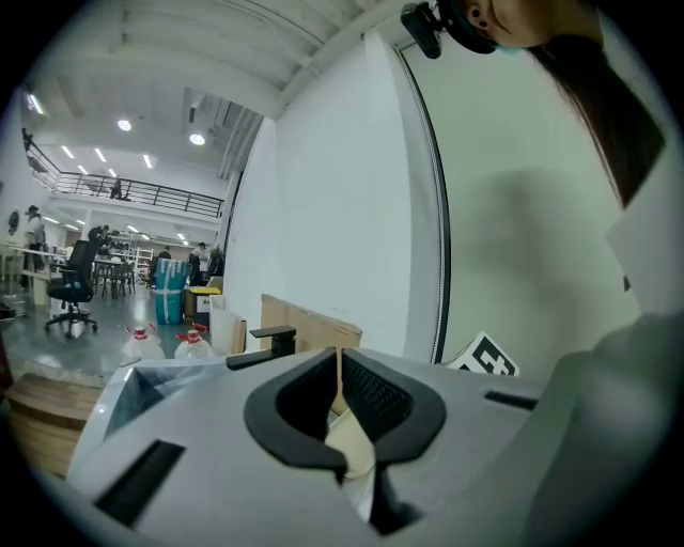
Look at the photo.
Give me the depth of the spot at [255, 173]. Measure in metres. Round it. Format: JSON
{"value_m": 1.34}
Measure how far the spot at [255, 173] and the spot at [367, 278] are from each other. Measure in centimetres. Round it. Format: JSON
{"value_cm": 167}
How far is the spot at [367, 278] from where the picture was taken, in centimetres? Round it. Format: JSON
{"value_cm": 33}
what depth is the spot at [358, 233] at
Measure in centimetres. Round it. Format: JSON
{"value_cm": 36}
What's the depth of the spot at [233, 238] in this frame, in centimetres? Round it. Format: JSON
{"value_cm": 168}
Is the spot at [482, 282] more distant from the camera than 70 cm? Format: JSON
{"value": false}
